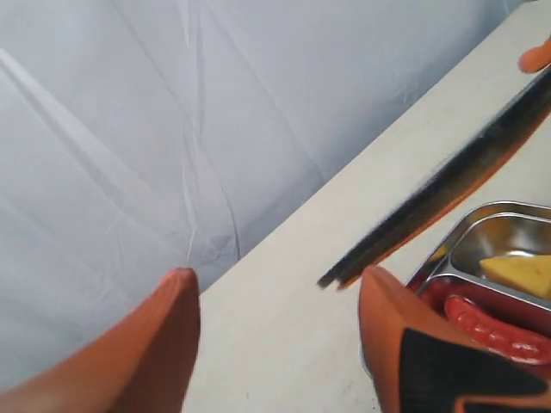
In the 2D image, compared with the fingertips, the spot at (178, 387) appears lower.
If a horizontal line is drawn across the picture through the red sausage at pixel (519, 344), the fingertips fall above it.
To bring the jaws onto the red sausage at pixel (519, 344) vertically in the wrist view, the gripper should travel 6.5 in down.
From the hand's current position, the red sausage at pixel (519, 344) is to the right.
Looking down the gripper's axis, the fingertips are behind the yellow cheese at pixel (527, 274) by 8.9 in.
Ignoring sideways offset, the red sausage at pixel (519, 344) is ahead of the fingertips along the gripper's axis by 6.9 in.
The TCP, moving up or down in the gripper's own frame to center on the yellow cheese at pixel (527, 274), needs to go 5.3 in down.
